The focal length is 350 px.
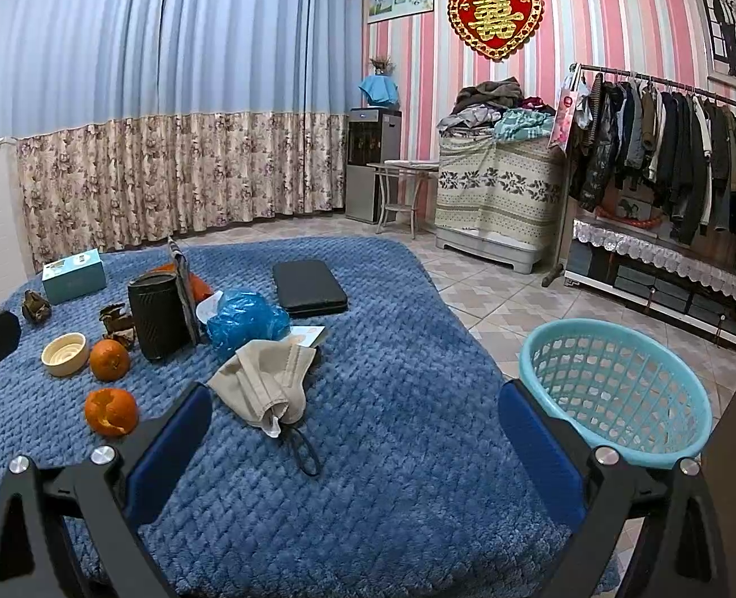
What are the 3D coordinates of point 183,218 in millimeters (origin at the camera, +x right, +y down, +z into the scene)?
(-1394, -601, 2328)

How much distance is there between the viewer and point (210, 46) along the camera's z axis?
189.1 cm

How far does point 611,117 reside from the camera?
131.4cm

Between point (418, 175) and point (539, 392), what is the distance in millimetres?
2628

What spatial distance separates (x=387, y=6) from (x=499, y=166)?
6.934 ft

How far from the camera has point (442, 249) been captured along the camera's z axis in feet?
7.836

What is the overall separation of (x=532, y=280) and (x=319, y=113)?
88.37 inches

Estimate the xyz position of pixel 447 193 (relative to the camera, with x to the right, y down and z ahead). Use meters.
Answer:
(0.537, -0.701, 2.232)

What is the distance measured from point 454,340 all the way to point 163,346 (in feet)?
1.007

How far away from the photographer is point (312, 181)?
9.830 feet

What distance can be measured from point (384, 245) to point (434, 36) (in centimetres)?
273.9

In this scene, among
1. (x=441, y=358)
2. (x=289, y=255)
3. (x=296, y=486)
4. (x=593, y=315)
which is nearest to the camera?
(x=296, y=486)

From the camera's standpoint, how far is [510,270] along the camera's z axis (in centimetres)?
207.8

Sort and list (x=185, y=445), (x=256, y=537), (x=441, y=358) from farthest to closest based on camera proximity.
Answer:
(x=441, y=358), (x=256, y=537), (x=185, y=445)

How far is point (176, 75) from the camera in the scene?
71.90 inches

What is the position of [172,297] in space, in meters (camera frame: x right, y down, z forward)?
(-0.191, 0.001, 0.304)

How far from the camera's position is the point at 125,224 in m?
1.986

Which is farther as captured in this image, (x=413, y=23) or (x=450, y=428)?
(x=413, y=23)

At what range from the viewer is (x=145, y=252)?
21.91 inches

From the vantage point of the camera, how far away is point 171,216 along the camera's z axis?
224.5 centimetres

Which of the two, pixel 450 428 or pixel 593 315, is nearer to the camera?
pixel 450 428

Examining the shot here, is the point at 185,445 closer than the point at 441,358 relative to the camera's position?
Yes

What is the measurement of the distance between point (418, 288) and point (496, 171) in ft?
5.860
